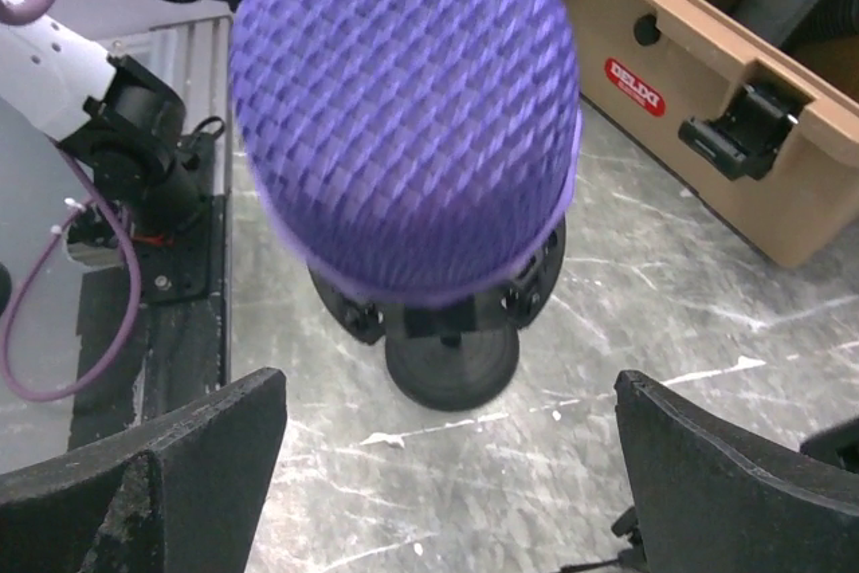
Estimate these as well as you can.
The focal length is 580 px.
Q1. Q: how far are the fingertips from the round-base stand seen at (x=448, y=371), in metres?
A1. 0.309

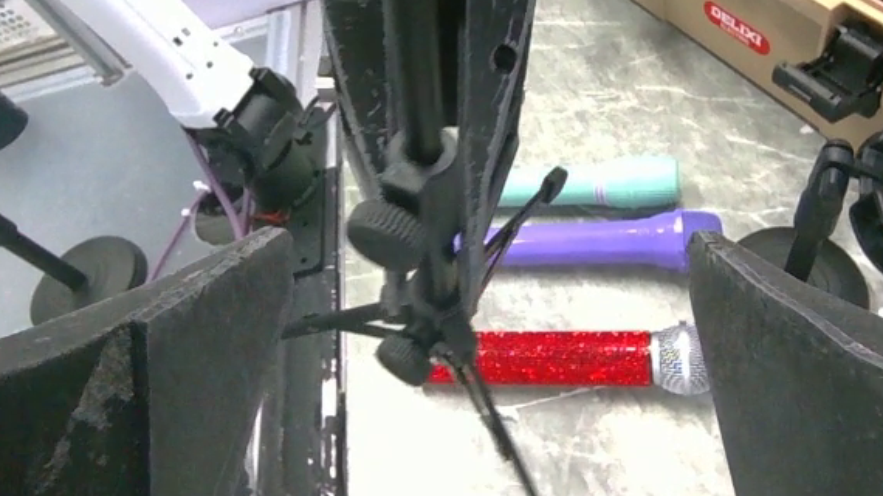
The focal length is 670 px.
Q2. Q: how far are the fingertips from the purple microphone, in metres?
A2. 0.394

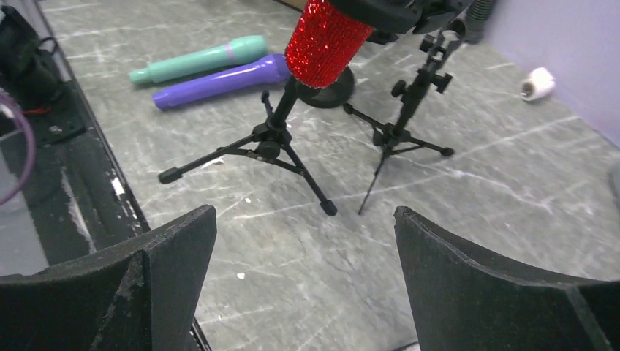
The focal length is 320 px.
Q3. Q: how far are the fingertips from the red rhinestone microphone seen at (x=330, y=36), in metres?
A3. 0.101

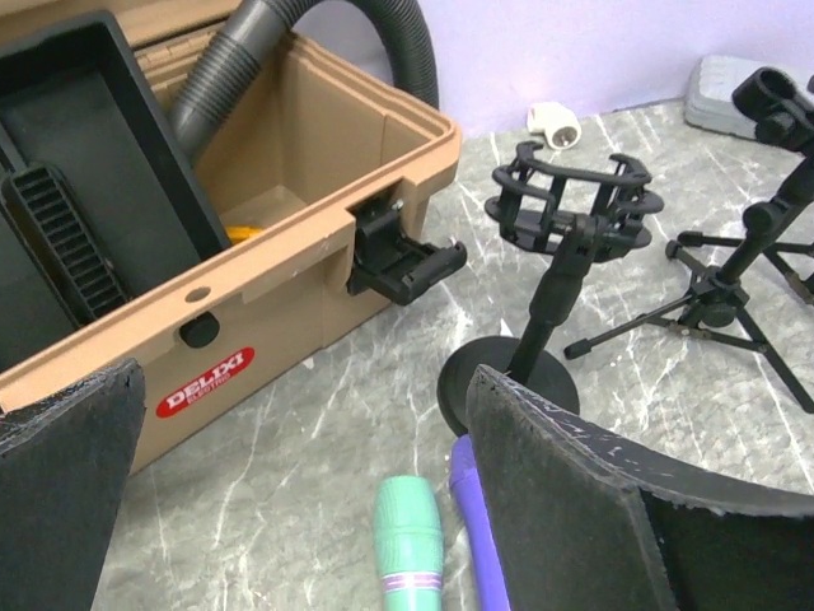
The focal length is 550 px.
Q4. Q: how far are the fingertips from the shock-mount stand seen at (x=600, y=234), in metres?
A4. 0.223

